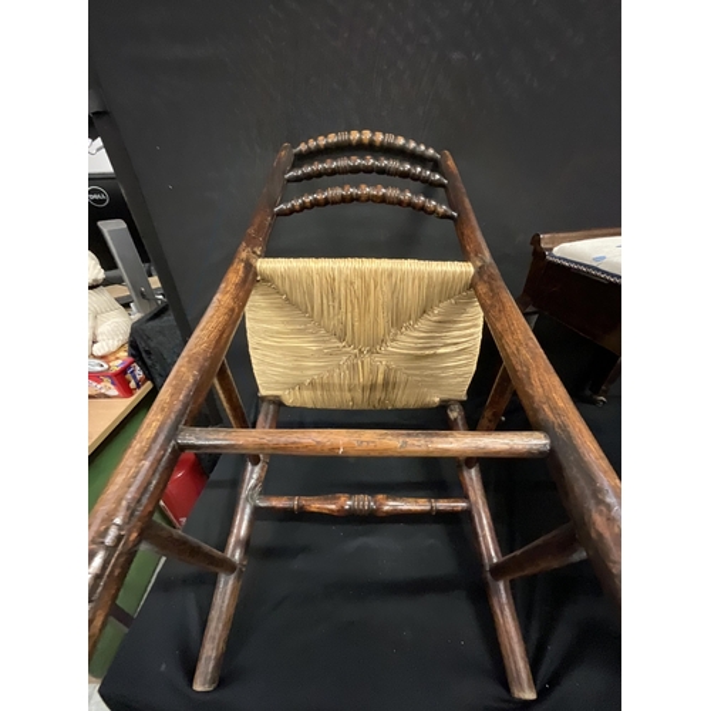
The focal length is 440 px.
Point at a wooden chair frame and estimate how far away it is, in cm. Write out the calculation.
Position in the image: (263, 438)
Opposite edges: (123, 460), (570, 400)
Apparent size = sqrt((570 - 123)**2 + (460 - 400)**2) = 451 px
Actual size ~ 44.4 cm
Distance = focal length * actual size / apparent size = 440 * 44.4 / 451 = 43.3 cm
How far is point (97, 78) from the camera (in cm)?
76.8
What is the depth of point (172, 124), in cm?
82.2
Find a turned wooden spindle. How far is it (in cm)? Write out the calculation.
Position in the image: (361, 505)
Opposite edges: (259, 502), (467, 505)
Apparent size = sqrt((467 - 259)**2 + (505 - 502)**2) = 208 px
Actual size ~ 32.5 cm
Distance = focal length * actual size / apparent size = 440 * 32.5 / 208 = 68.8 cm
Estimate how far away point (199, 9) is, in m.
0.751
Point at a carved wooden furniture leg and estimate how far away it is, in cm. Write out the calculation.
Position in the image: (495, 587)
Opposite edges: (452, 405), (526, 698)
Apparent size = sqrt((526 - 452)**2 + (698 - 405)**2) = 302 px
Actual size ~ 43.3 cm
Distance = focal length * actual size / apparent size = 440 * 43.3 / 302 = 63.1 cm
